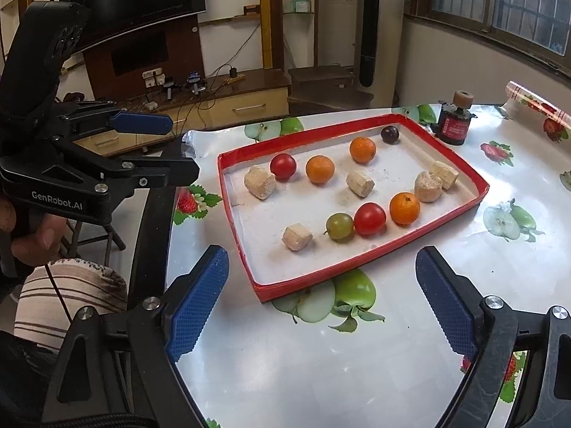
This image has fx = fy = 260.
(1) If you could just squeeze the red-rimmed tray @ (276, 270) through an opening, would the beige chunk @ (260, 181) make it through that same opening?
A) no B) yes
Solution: B
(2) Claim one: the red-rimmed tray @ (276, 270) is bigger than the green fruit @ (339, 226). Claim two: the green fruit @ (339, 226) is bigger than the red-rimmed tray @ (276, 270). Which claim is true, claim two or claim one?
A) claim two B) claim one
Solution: B
